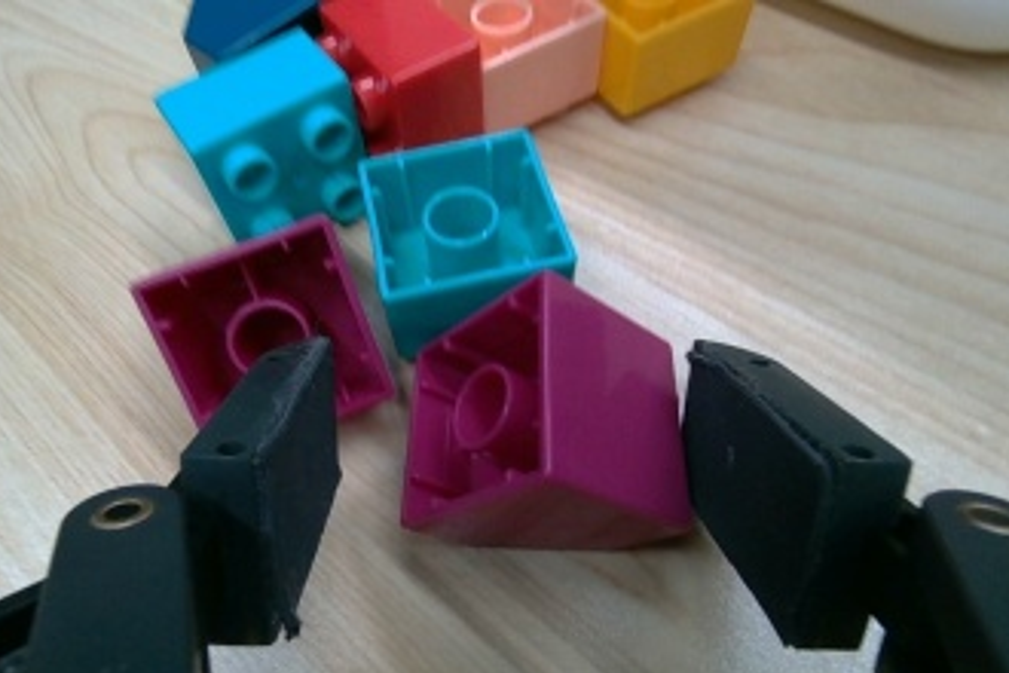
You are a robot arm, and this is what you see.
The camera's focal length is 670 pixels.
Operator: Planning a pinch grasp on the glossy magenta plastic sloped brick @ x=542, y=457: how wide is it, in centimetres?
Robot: 4.0
